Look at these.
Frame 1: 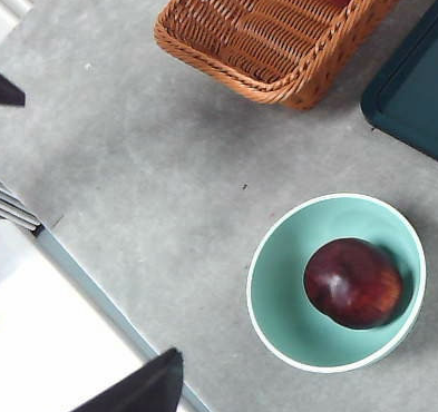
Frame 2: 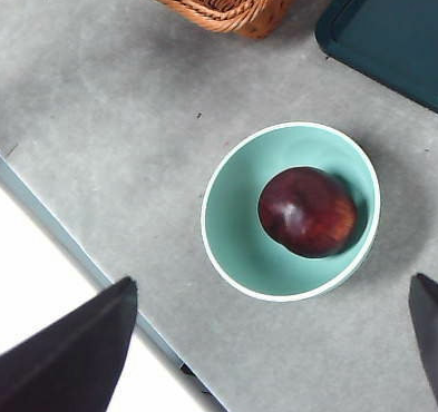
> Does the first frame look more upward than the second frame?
yes
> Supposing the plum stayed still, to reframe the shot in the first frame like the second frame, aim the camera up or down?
down
